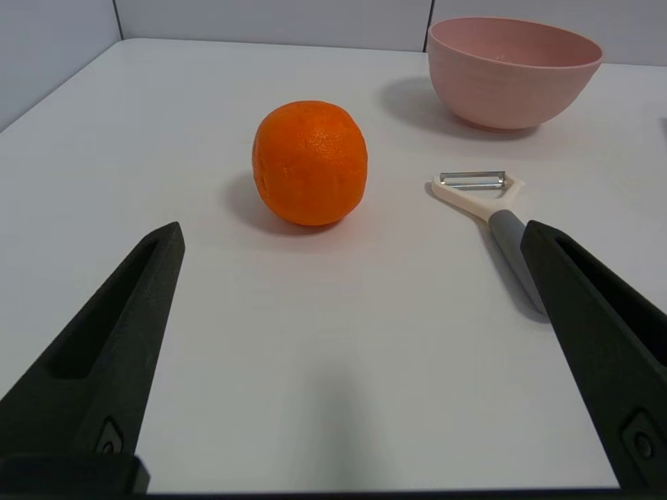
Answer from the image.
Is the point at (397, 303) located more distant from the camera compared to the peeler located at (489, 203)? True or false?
False.
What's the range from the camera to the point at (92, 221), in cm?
30
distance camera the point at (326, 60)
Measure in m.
0.56
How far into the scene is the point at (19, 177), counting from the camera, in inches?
13
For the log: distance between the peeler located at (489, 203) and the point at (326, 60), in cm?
34
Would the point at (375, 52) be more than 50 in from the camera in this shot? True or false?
False.
